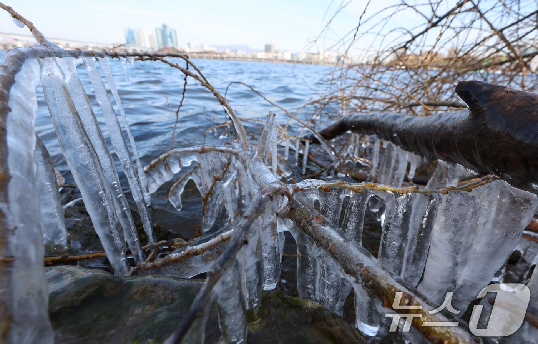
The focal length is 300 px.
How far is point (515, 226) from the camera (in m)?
0.410
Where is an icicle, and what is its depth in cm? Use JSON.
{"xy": [84, 166], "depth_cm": 41.0}
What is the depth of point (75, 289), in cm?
34.3
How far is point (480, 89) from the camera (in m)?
0.342
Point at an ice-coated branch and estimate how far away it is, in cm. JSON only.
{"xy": [215, 92], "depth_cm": 59.0}
